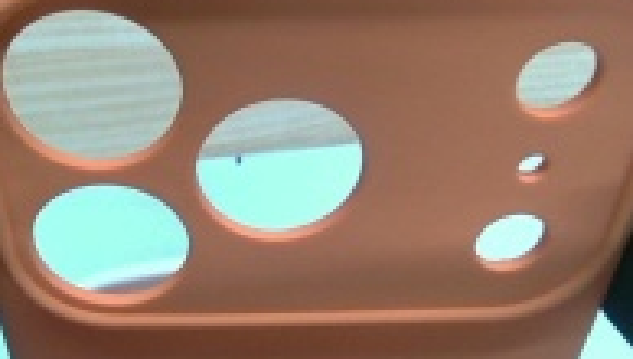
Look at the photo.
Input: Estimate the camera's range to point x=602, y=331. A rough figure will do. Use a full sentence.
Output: Point x=602, y=331 has a depth from the camera of 0.26m.
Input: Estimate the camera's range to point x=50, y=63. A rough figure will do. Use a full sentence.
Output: Point x=50, y=63 has a depth from the camera of 0.29m.
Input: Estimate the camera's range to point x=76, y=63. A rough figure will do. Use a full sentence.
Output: Point x=76, y=63 has a depth from the camera of 0.29m.
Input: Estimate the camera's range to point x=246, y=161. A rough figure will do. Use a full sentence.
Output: Point x=246, y=161 has a depth from the camera of 0.26m.
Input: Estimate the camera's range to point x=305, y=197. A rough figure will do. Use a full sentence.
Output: Point x=305, y=197 has a depth from the camera of 0.26m.
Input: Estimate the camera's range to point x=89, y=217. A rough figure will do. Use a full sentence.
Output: Point x=89, y=217 has a depth from the camera of 0.24m.
